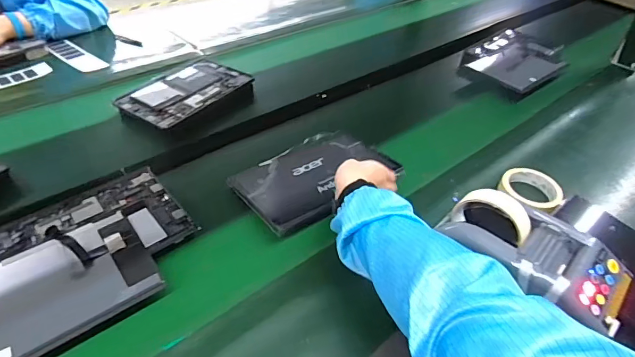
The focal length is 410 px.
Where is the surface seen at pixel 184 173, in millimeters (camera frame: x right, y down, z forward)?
(-219, -7, 672)

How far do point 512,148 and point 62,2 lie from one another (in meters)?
1.14

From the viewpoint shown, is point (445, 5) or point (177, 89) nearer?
point (177, 89)

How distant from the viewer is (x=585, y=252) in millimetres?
450

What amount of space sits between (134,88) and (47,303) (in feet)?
1.66

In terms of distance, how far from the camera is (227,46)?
1067 millimetres

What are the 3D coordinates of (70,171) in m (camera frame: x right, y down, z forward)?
(-0.477, -0.013, 0.787)

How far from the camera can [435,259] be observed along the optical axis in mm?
371

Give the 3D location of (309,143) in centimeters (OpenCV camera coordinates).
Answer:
(-1.5, -6.6, 75.6)

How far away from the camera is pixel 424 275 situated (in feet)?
1.21

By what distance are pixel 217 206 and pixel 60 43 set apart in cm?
75.8

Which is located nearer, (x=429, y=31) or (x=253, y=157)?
(x=253, y=157)

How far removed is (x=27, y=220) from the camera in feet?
1.91

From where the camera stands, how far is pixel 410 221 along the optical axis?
1.433 ft

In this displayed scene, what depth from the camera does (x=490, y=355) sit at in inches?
11.03

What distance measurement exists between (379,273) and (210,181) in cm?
36.1

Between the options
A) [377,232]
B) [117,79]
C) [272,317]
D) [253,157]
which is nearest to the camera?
[377,232]

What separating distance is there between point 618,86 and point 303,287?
1071 millimetres

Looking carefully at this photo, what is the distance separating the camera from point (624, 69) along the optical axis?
109.3 centimetres

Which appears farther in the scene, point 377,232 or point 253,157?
point 253,157

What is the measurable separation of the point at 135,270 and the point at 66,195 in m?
0.21

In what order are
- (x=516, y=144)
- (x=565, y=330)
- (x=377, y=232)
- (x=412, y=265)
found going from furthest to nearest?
(x=516, y=144), (x=377, y=232), (x=412, y=265), (x=565, y=330)

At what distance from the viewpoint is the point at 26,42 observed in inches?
39.26
